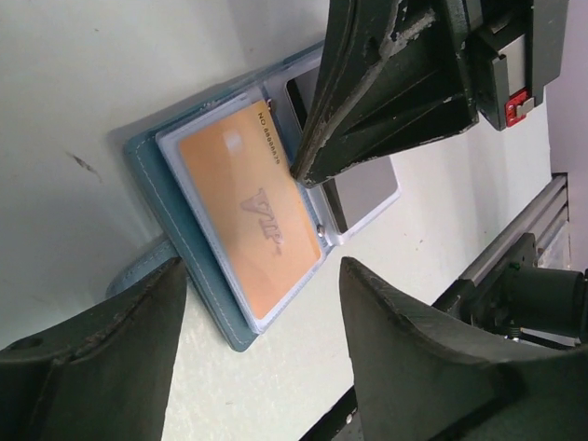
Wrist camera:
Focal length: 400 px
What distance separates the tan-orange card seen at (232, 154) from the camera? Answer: About 6.7in
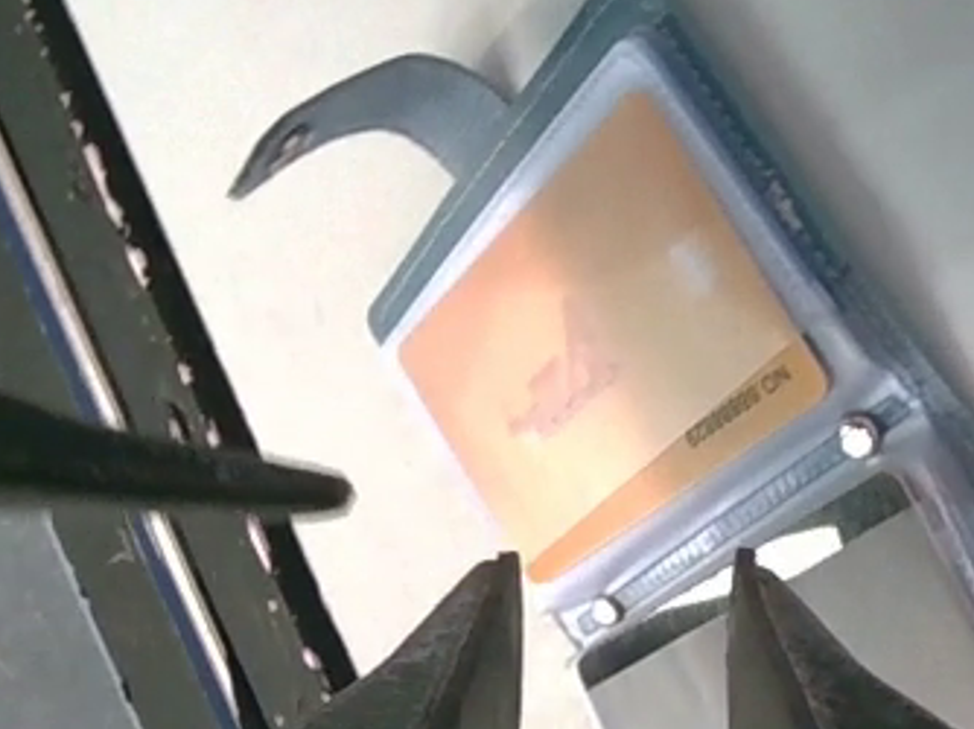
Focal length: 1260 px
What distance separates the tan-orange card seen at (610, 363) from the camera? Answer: About 8.2in
